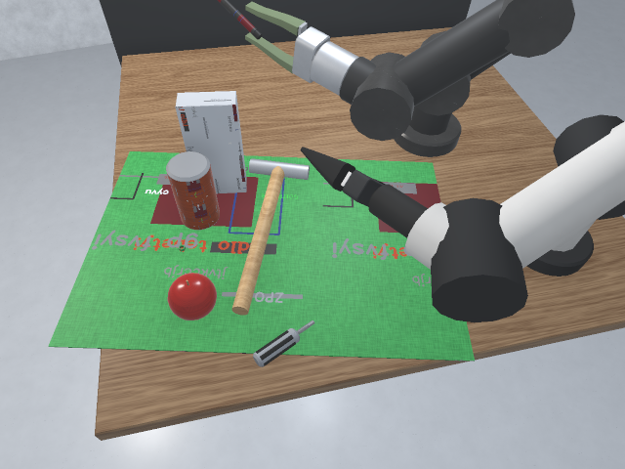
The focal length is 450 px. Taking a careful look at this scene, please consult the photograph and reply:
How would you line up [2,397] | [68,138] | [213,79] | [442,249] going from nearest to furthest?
[442,249]
[213,79]
[2,397]
[68,138]

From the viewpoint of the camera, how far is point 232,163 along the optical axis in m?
0.758

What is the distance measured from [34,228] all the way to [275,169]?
1417mm

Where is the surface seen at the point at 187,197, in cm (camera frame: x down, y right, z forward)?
(-5.7, -19.2, 69.1)

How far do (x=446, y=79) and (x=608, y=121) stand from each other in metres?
0.241

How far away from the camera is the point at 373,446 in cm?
131.1

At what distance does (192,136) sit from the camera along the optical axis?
70.5 centimetres

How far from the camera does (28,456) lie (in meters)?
1.267

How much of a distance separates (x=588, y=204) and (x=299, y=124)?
0.595 m

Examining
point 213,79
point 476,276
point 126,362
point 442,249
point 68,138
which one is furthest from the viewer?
point 68,138

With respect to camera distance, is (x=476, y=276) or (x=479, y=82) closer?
(x=476, y=276)

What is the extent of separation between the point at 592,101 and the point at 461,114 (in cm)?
194.0

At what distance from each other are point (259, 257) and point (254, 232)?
0.054m

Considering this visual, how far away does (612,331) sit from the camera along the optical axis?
1567mm

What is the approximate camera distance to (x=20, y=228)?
5.831ft

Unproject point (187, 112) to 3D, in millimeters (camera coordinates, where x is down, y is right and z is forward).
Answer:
(-182, -188, 671)

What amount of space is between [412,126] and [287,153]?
25.5 centimetres

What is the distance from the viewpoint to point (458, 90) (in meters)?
0.776

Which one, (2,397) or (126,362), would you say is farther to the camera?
(2,397)

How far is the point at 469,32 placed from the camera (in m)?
0.696

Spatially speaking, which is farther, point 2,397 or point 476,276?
point 2,397

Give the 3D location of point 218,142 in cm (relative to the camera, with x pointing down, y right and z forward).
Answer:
(-14.8, -15.2, 71.9)

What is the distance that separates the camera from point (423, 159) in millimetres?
888
